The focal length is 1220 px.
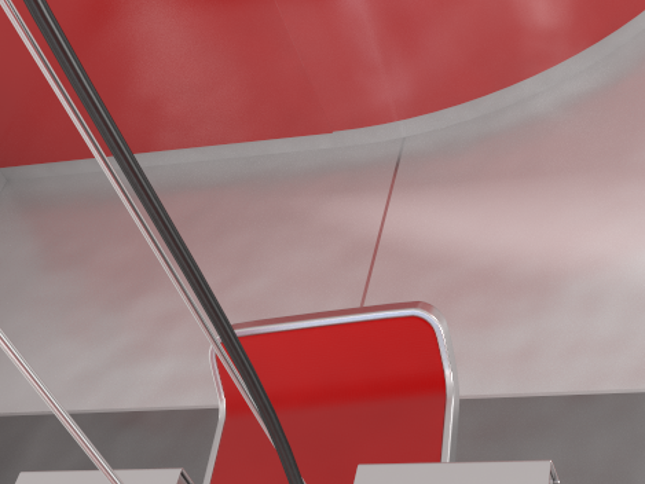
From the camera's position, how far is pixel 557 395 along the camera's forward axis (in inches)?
108

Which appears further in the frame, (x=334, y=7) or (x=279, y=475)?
(x=334, y=7)

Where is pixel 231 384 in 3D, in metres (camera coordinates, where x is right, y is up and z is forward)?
(-0.15, -0.23, 2.03)

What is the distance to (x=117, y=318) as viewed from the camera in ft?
11.3

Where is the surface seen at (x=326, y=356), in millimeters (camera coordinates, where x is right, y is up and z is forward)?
(8, -183, 1967)

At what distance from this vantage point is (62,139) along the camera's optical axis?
12.6 feet

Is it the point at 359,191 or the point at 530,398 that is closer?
the point at 530,398

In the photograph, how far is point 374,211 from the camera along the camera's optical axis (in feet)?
11.1

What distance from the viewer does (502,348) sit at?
2.90 meters

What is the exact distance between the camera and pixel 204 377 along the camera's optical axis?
3173mm

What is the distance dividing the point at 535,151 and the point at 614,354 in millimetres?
766

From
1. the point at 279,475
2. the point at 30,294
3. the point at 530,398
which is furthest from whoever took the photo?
the point at 30,294

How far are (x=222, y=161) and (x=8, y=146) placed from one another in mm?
676

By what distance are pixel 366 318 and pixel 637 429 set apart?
3.17 feet

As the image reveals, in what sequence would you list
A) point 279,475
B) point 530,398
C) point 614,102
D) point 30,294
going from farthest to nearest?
point 30,294
point 614,102
point 530,398
point 279,475

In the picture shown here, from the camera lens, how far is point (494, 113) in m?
3.52

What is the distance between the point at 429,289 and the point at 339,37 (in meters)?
0.74

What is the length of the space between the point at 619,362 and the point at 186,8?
1500 mm

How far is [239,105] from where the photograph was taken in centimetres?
356

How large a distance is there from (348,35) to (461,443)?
117cm

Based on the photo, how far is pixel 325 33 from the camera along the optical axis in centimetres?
329

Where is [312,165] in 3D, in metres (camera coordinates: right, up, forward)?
(-0.03, 0.23, 3.63)

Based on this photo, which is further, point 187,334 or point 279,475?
point 187,334
